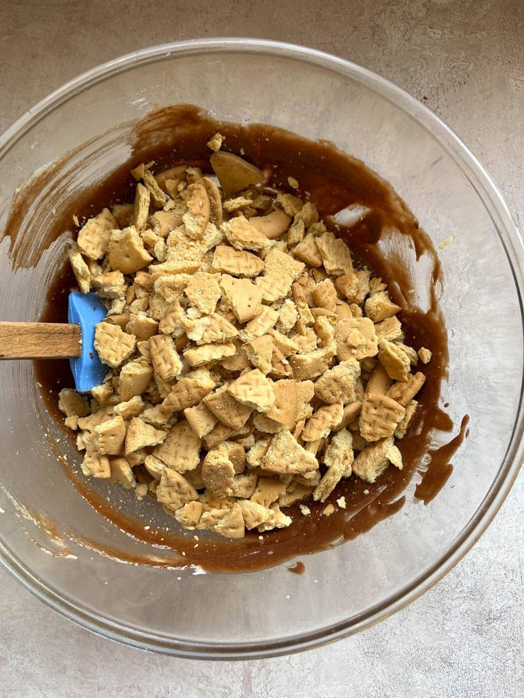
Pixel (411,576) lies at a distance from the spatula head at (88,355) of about 20.7cm.
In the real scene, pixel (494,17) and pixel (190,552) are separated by 35.7cm, point to point.
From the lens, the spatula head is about 39.8cm away.
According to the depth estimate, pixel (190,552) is 41.7cm from the camera.
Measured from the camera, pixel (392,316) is 42.3cm away.
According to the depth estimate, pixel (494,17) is 44.3cm from the camera.
